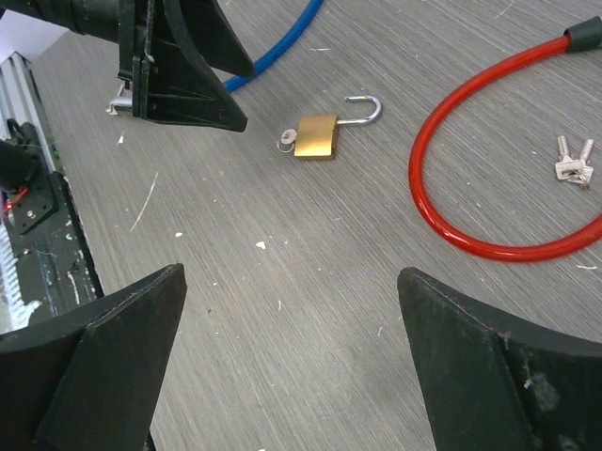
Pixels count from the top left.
Which is closest to the camera between the padlock @ <317, 135> and pixel <580, 311>?
A: the padlock @ <317, 135>
B: pixel <580, 311>
B
Which is closest to the camera between pixel <55, 154> and pixel <403, 170>?
A: pixel <55, 154>
B: pixel <403, 170>
B
Which is closest to the camera between pixel <55, 51> and pixel <538, 174>?
A: pixel <55, 51>
B: pixel <538, 174>
B
Which is closest to the camera between pixel <441, 143> and pixel <99, 85>?
A: pixel <99, 85>
B: pixel <441, 143>
B
how far apart the padlock @ <317, 135> and pixel <55, 154>
A: 19.6 cm
B: 41.7 cm
B
How distant is pixel <99, 85> from pixel <403, 170>?
A: 48.7 cm
B: 30.7 cm
A
